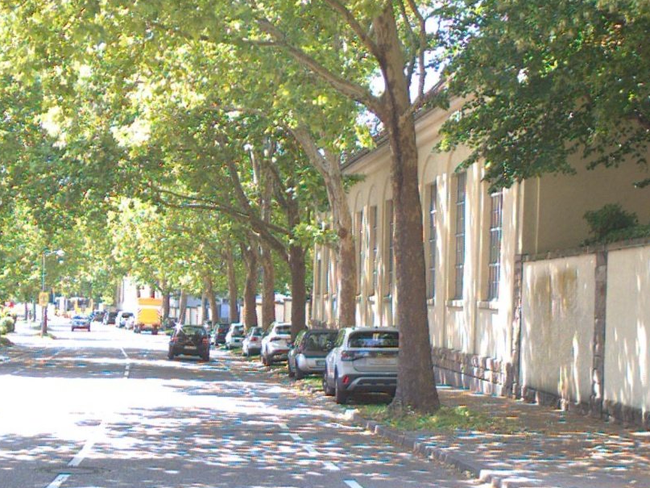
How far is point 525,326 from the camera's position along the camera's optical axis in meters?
27.8

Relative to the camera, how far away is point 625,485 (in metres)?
12.4

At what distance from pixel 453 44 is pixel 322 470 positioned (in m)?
13.0

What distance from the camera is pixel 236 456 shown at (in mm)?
15318

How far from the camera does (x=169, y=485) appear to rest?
40.1 ft

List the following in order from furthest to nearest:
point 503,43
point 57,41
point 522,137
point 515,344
point 515,344
point 522,137
point 57,41
point 503,43

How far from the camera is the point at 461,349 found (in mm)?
33633

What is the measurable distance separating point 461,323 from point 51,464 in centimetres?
2115

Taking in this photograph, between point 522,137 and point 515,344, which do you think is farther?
point 515,344

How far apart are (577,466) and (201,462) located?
4.10 metres

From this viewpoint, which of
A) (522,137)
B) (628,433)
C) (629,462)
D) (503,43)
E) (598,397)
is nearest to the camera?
(629,462)

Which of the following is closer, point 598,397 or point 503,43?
point 503,43

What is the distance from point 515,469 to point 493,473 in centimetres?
36

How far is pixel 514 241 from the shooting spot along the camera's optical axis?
95.3 ft

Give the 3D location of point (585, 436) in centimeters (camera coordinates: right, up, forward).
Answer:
(356, -251, 1794)

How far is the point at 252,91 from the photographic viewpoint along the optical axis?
27.4m

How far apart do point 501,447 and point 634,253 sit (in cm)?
580

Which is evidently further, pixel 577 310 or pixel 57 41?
pixel 577 310

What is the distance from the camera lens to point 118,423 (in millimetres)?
19431

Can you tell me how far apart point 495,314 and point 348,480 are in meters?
18.0

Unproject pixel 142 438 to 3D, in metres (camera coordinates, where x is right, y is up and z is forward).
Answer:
(-2.49, -2.51, 17.48)

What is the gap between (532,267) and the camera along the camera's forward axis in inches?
1071

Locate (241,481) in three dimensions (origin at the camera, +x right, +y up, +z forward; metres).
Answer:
(-0.82, -2.22, 12.67)
